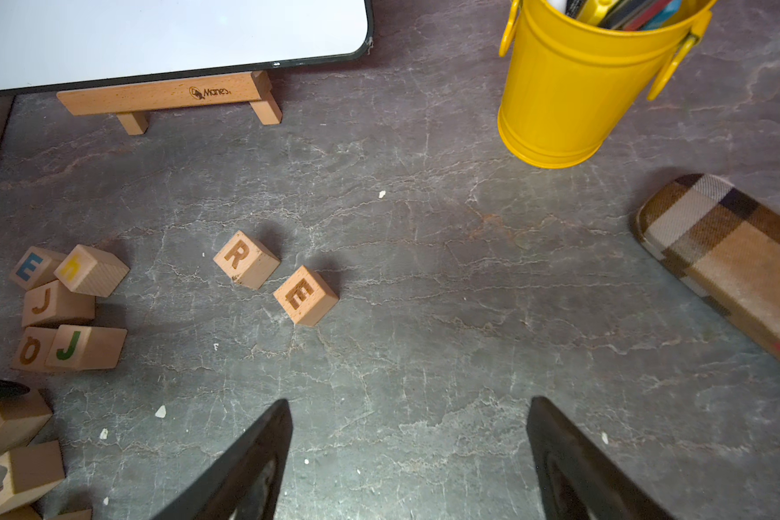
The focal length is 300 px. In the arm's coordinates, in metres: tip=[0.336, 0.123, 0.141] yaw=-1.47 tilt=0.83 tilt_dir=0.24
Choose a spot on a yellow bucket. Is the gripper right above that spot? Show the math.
Yellow bucket: at (580, 70)
Spot straight below the gripper: (433, 392)
Error right in the image ~ 0.094 m
Error up in the image ~ 0.165 m
Image right, in the arm's axes = (cos(yaw), sin(yaw)) = (cos(-1.47), sin(-1.47)) = (0.101, -0.995)
Image up, in the arm's axes = (-sin(yaw), cos(yaw)) = (0.995, 0.101)
Move = error right * image right + error up * image up = 0.094 * (0.101, -0.995) + 0.165 * (0.995, 0.101) = (0.174, -0.077) m
New position = tip + move = (0.336, 0.123) + (0.174, -0.077) = (0.510, 0.046) m
Distance to move = sqrt(0.174**2 + (-0.077)**2) = 0.190 m
Lined up (within 0.02 m)? 0.190 >= 0.02, so no
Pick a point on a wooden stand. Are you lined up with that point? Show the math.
Wooden stand: at (131, 99)
Spot straight below the gripper: (433, 392)
Error right in the image ~ -0.261 m
Error up in the image ~ 0.223 m
Image right, in the arm's axes = (cos(yaw), sin(yaw)) = (cos(-1.47), sin(-1.47)) = (0.101, -0.995)
Image up, in the arm's axes = (-sin(yaw), cos(yaw)) = (0.995, 0.101)
Move = error right * image right + error up * image up = -0.261 * (0.101, -0.995) + 0.223 * (0.995, 0.101) = (0.196, 0.282) m
New position = tip + move = (0.336, 0.123) + (0.196, 0.282) = (0.532, 0.405) m
Distance to move = sqrt(0.196**2 + 0.282**2) = 0.343 m
Lined up (within 0.02 m)? 0.343 >= 0.02, so no
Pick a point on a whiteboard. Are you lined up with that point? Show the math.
Whiteboard: at (70, 40)
Spot straight below the gripper: (433, 392)
Error right in the image ~ -0.300 m
Error up in the image ~ 0.260 m
Image right, in the arm's axes = (cos(yaw), sin(yaw)) = (cos(-1.47), sin(-1.47)) = (0.101, -0.995)
Image up, in the arm's axes = (-sin(yaw), cos(yaw)) = (0.995, 0.101)
Move = error right * image right + error up * image up = -0.300 * (0.101, -0.995) + 0.260 * (0.995, 0.101) = (0.228, 0.325) m
New position = tip + move = (0.336, 0.123) + (0.228, 0.325) = (0.564, 0.448) m
Distance to move = sqrt(0.228**2 + 0.325**2) = 0.397 m
Lined up (within 0.02 m)? 0.397 >= 0.02, so no
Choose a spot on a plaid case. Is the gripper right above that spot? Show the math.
Plaid case: at (756, 268)
Spot straight below the gripper: (433, 392)
Error right in the image ~ 0.200 m
Error up in the image ~ 0.070 m
Image right, in the arm's axes = (cos(yaw), sin(yaw)) = (cos(-1.47), sin(-1.47)) = (0.101, -0.995)
Image up, in the arm's axes = (-sin(yaw), cos(yaw)) = (0.995, 0.101)
Move = error right * image right + error up * image up = 0.200 * (0.101, -0.995) + 0.070 * (0.995, 0.101) = (0.090, -0.192) m
New position = tip + move = (0.336, 0.123) + (0.090, -0.192) = (0.426, -0.069) m
Distance to move = sqrt(0.090**2 + (-0.192)**2) = 0.212 m
Lined up (within 0.02 m)? 0.212 >= 0.02, so no
